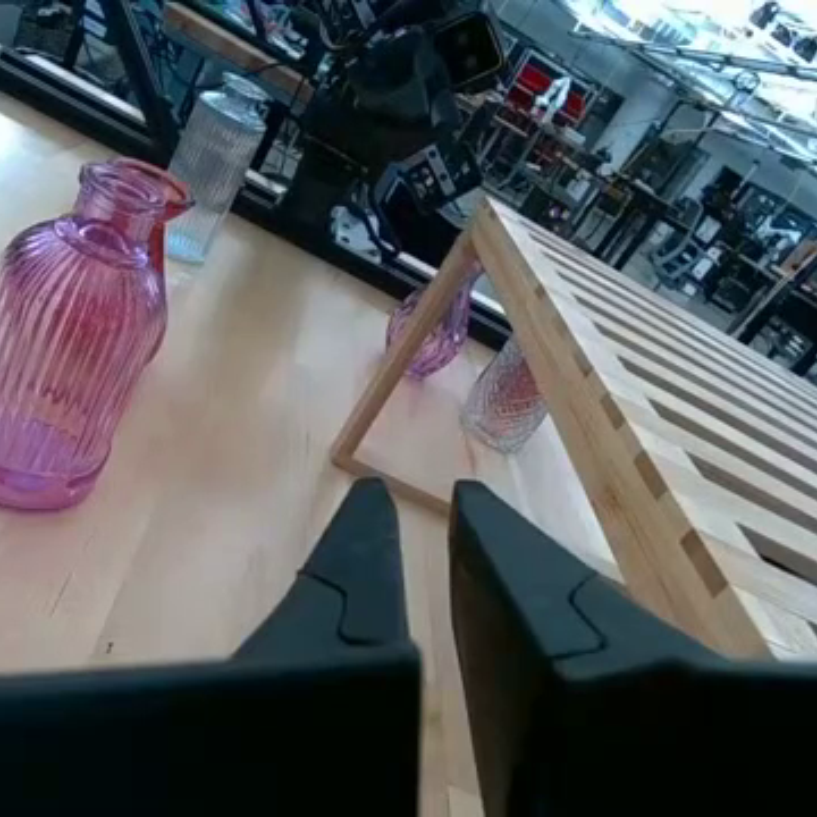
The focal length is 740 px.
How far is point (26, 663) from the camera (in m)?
0.228
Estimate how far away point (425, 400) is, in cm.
55.4
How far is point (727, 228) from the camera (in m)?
4.669
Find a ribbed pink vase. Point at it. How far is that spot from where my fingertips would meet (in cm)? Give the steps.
Where the fingertips would meet: pixel (419, 530), depth ≈ 10.9 cm
Ribbed pink vase: pixel (73, 314), depth ≈ 25.6 cm
Ahead = object depth - fingertip depth = 25.6 - 10.9 = 14.7 cm
Right of the fingertips ≈ -10.6 cm
Down from the fingertips ≈ -5.0 cm
Total distance = sqrt(ahead^2 + right^2 + down^2) = sqrt(14.7^2 + (-10.6)^2 + (-5.0)^2) = 18.8 cm
